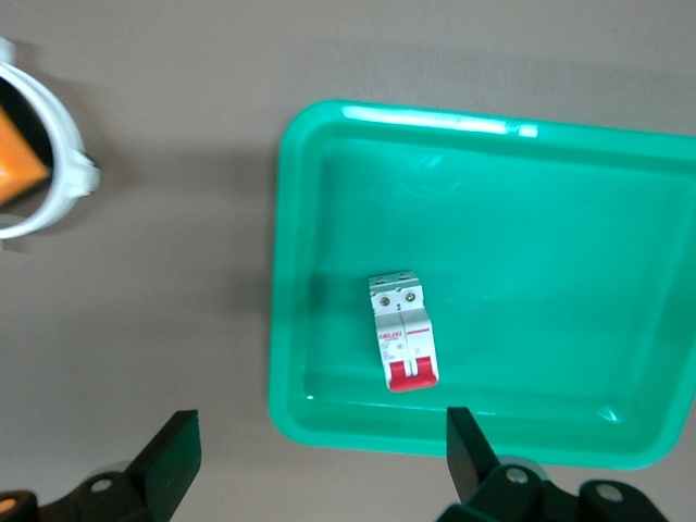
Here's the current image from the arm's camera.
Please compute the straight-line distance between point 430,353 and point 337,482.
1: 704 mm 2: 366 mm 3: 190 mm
3
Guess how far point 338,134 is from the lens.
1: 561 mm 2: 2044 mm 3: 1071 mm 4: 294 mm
4
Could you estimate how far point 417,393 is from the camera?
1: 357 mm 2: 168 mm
1
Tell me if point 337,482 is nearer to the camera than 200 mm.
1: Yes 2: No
2
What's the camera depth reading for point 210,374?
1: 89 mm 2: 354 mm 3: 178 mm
2
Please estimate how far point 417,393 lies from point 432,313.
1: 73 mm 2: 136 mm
1
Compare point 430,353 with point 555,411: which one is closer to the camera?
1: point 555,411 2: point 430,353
2
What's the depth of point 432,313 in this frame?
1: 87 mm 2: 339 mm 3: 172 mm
2
